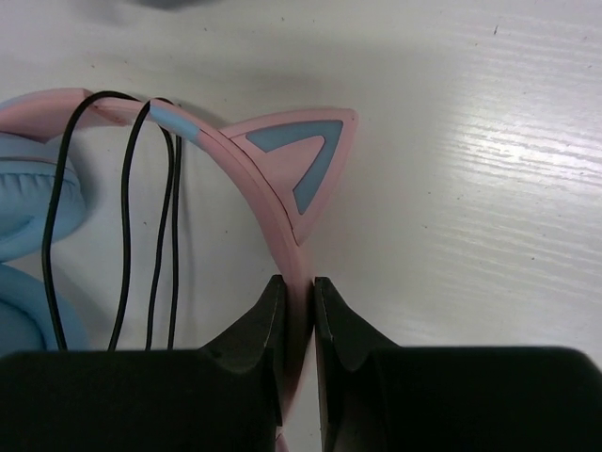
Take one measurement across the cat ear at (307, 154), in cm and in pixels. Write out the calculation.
Physical span ≈ 3.8 cm
Edges: (268, 182), (356, 121)
Span in the image = √((356 - 268)² + (182 - 121)²) = 107 px
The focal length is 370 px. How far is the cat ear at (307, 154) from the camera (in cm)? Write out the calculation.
Distance = focal length · physical span / span in the image = 370 · 3.8 / 107 = 13.1 cm
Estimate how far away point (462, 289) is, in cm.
15.7
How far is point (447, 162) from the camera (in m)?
0.147
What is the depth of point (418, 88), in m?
0.143
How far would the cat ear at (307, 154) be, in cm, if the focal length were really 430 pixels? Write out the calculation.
Distance = focal length · physical span / span in the image = 430 · 3.8 / 107 = 15.3 cm
